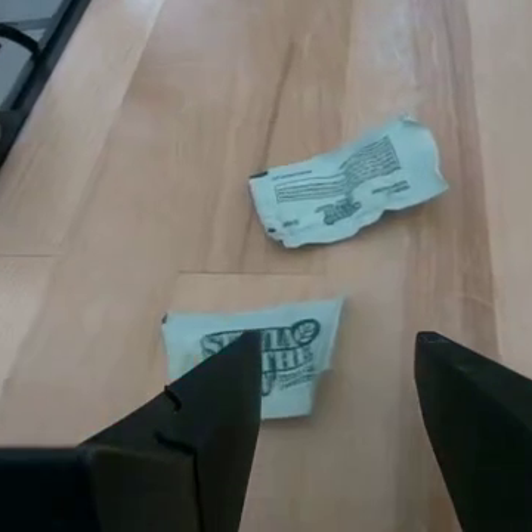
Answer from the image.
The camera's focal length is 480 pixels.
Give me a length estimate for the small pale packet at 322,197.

5.7 centimeters

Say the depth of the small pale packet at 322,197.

15.3 centimeters

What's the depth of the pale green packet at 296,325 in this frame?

13.3 centimeters

